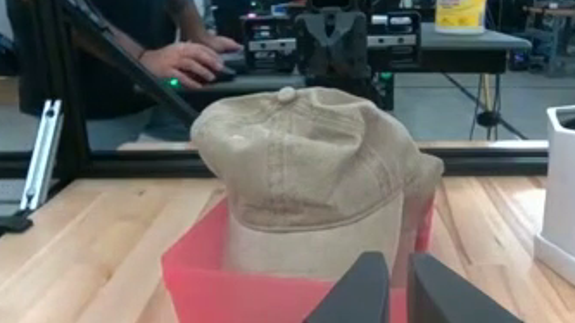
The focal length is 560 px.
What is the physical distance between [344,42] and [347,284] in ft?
1.530

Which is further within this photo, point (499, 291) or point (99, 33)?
point (99, 33)

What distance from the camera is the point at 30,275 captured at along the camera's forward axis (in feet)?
1.738

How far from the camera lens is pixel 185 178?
2.547 ft

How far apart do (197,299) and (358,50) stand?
0.945ft

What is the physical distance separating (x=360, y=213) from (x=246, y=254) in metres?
0.092

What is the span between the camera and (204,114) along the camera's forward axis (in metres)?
0.489

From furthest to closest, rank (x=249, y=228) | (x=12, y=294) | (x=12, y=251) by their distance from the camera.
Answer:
1. (x=12, y=251)
2. (x=12, y=294)
3. (x=249, y=228)

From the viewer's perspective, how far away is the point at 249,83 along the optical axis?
1.124m

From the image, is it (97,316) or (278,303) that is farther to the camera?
(97,316)

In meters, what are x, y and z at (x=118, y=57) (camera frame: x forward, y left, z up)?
(0.748, 0.213, 0.132)

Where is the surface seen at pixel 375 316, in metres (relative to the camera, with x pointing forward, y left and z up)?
(0.075, -0.012, -0.021)

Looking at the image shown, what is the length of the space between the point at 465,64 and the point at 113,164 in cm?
68.2

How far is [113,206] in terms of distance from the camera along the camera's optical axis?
2.255 ft

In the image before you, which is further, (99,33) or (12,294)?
(99,33)

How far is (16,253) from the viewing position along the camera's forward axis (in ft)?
1.899

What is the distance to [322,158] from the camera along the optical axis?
42.0cm

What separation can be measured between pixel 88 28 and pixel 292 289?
51.8 cm

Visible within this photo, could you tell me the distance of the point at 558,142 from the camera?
450 millimetres

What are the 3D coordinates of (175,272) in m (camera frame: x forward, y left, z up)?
(0.378, 0.073, -0.073)

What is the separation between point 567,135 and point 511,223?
0.184m

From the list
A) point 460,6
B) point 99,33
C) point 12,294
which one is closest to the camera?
point 12,294

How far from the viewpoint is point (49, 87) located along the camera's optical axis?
759 millimetres
